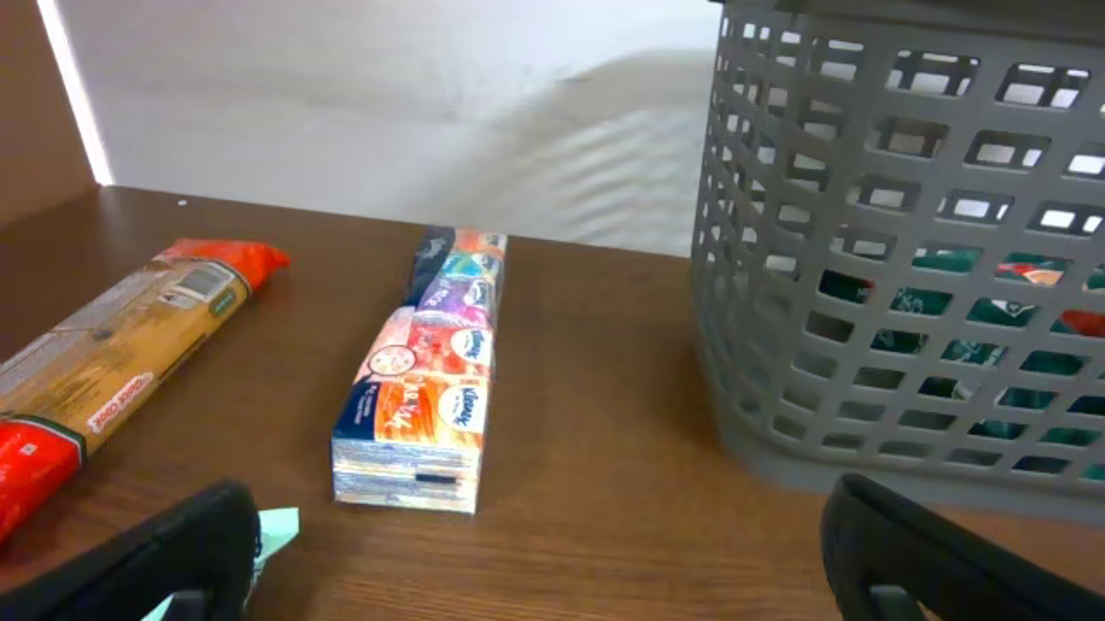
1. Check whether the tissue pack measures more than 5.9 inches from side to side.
no
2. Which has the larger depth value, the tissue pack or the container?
The tissue pack is farther.
